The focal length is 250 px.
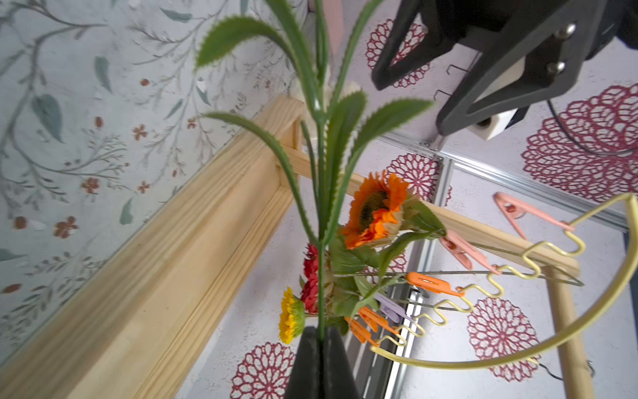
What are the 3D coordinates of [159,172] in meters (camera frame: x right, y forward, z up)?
(-0.173, 0.272, 0.028)

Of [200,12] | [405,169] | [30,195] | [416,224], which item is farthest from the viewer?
[405,169]

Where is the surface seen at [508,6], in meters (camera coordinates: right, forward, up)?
(0.110, 0.143, 0.104)

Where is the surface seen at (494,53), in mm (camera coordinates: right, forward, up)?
(93, 131, 72)

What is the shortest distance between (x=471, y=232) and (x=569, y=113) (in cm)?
40.5

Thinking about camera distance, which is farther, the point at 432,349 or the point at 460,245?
the point at 432,349

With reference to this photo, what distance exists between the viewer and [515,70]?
15.2cm

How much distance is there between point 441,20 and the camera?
0.589 ft

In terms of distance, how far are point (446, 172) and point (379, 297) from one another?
1.708ft

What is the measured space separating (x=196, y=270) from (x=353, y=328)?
296mm

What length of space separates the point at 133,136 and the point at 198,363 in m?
0.566

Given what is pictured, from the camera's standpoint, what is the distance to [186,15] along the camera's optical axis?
23.6 centimetres

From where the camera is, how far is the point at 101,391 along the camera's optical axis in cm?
30.9

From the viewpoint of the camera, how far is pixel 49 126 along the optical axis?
0.561 feet

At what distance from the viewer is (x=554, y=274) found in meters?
0.410

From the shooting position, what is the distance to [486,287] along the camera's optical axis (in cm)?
64.7

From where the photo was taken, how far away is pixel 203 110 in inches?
11.80

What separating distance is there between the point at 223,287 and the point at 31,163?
0.359 m

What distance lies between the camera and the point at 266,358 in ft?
1.966

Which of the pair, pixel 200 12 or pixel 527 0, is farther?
pixel 200 12

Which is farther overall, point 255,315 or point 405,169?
point 405,169

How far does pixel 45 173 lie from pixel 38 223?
36 mm

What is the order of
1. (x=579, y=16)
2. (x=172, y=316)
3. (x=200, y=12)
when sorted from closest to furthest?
(x=579, y=16), (x=200, y=12), (x=172, y=316)
